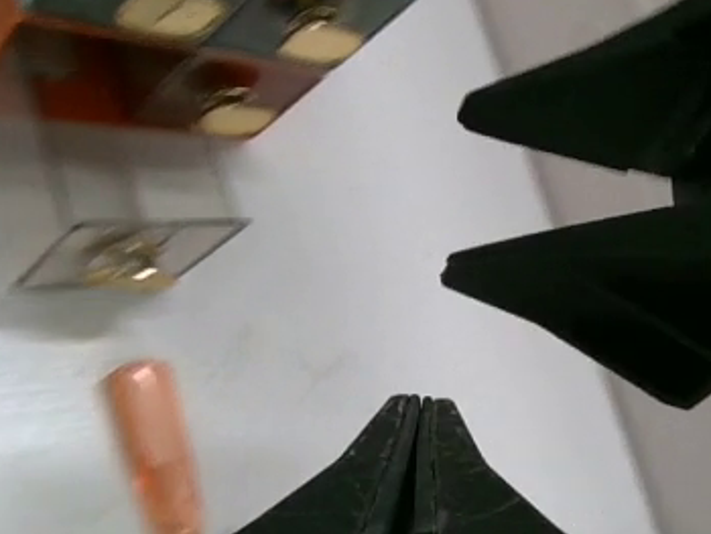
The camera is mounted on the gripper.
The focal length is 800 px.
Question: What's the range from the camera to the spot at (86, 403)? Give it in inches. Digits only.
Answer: 14.1

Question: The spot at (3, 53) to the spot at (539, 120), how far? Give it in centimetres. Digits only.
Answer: 21.9

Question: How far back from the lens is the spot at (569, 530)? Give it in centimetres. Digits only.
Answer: 54.7

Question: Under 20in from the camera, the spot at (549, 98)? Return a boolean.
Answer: true

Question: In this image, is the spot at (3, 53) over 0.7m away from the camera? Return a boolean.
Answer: false

